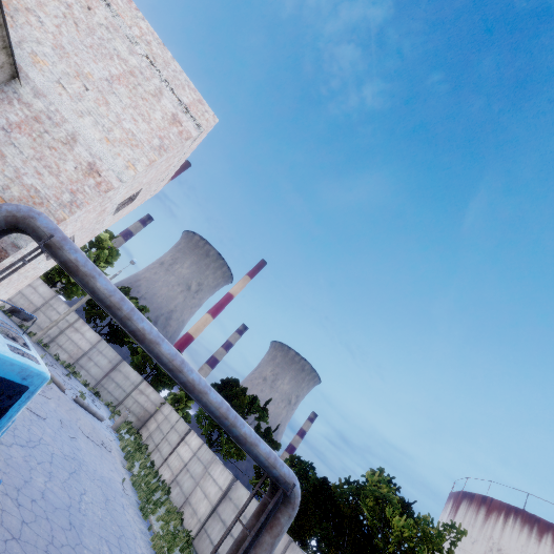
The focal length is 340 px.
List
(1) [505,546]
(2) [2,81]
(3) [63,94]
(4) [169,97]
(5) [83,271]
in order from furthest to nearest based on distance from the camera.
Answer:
(1) [505,546] → (4) [169,97] → (3) [63,94] → (2) [2,81] → (5) [83,271]

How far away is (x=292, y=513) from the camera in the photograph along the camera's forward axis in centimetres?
1119

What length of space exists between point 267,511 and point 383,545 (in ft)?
22.2

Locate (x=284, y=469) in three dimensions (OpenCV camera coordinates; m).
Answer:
(0.22, 6.06, 11.14)

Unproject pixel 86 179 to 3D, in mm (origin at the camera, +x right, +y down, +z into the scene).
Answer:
(-6011, -3127, 10336)

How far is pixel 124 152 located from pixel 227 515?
62.5ft

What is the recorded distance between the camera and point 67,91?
33.2ft

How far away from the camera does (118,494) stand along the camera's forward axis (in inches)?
636

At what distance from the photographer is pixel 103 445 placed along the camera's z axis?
20.6 meters

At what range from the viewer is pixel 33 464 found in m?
11.8

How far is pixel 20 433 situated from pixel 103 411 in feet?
58.0

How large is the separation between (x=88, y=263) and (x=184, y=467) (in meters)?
21.5

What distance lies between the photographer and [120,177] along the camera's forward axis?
10.9 m

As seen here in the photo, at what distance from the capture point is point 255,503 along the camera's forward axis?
61.0 ft

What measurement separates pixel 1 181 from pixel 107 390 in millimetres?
28386

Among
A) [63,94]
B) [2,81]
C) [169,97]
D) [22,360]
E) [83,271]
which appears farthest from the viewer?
[169,97]

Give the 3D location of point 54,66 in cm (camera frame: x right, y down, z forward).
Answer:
(-694, -657, 995)

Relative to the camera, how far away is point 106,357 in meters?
33.0

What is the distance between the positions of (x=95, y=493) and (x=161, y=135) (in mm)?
14394

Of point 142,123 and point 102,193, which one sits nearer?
point 102,193

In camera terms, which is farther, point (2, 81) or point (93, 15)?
point (93, 15)

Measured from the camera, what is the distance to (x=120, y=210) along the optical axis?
16892 millimetres

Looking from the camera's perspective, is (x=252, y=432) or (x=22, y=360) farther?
(x=252, y=432)
